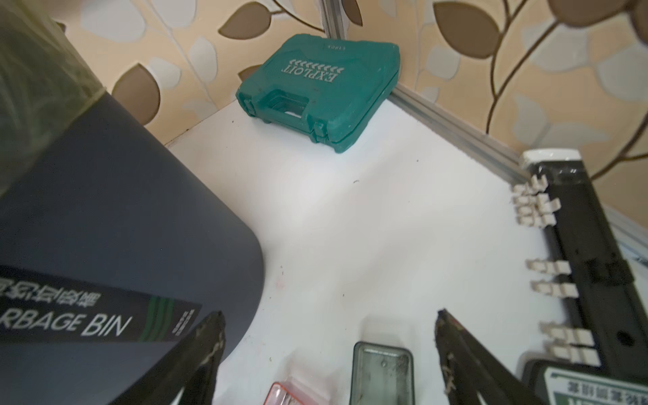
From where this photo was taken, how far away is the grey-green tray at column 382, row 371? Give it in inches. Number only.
8.0
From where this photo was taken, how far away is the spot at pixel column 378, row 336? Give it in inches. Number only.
8.7
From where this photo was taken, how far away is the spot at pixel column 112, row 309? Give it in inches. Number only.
4.8
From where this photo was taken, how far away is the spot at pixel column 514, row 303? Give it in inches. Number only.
8.1
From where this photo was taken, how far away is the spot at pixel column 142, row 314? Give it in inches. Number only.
5.4
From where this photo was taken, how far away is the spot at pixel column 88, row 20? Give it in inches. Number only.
13.8
